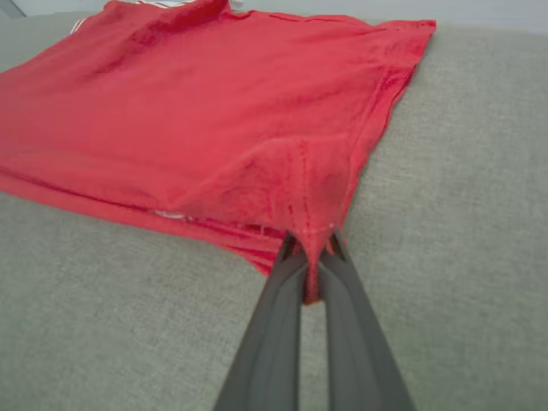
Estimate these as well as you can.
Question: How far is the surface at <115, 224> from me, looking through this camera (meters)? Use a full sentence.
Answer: Seen from the camera, the surface at <115, 224> lies at a depth of 0.189 meters.

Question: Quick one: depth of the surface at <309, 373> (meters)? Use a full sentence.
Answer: The surface at <309, 373> is at a depth of 0.128 meters.

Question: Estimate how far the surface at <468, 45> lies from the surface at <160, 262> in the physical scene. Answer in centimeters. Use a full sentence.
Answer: The segment joining the surface at <160, 262> and the surface at <468, 45> has a length of 29.9 centimeters.

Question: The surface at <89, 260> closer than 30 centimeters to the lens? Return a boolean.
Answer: True

